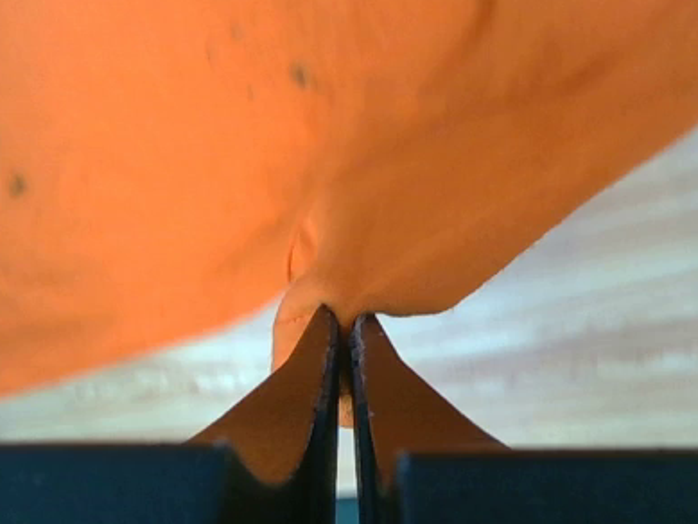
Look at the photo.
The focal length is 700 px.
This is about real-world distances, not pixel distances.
1. How distant is the spot at pixel (126, 9) from the spot at pixel (83, 63)? No need to be exact. Tell me briefly.
Around 0.04 m.
2. How distant is the spot at pixel (225, 379) from the spot at pixel (95, 334)? No need to be exact. Tell me briefly.
Around 0.08 m.
3. How distant is the spot at pixel (671, 399) from the spot at pixel (688, 108)? No need to be exact. Tell me briefly.
Around 0.12 m.
4. the spot at pixel (83, 63) vs the spot at pixel (95, 334), which is further away
Answer in a sentence.
I'd go with the spot at pixel (95, 334).
5. distance camera the spot at pixel (671, 399)
No need to be exact. Tell me briefly.
About 0.29 m from the camera.
6. quick check: the spot at pixel (688, 108) or the spot at pixel (99, 246) closer to cam? Tell me briefly.
Closer: the spot at pixel (688, 108)
